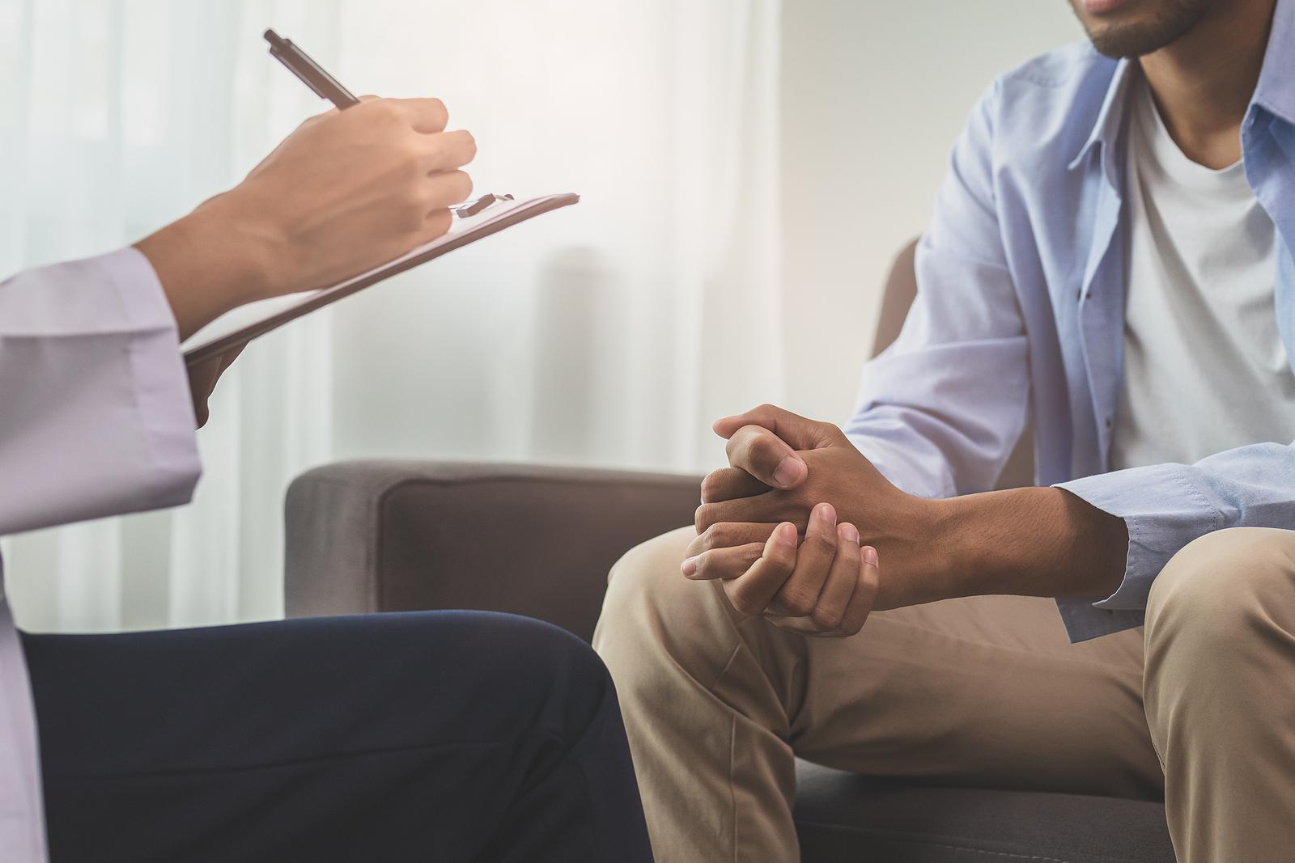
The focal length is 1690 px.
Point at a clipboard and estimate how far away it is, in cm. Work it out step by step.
Pixel: (308, 302)
Edges: (184, 352), (569, 193)
Size in pixels = √((569 - 184)² + (352 - 193)²) = 417 px
Physical size ≈ 24.5 cm
Distance from the camera = focal length · physical size / size in pixels = 1690 · 24.5 / 417 = 99.3 cm
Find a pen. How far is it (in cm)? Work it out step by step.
Pixel: (310, 71)
Edges: (265, 35), (351, 105)
Size in pixels = √((351 - 265)² + (105 - 35)²) = 111 px
Physical size ≈ 6.8 cm
Distance from the camera = focal length · physical size / size in pixels = 1690 · 6.8 / 111 = 103.5 cm
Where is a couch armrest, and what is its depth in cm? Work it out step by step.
Pixel: (472, 535)
Edges: (289, 546), (689, 519)
Size in pixels = √((689 - 289)² + (546 - 519)²) = 401 px
Physical size ≈ 34.5 cm
Distance from the camera = focal length · physical size / size in pixels = 1690 · 34.5 / 401 = 145.4 cm
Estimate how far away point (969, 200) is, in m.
1.654
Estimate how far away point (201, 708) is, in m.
0.961
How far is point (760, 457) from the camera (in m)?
1.194
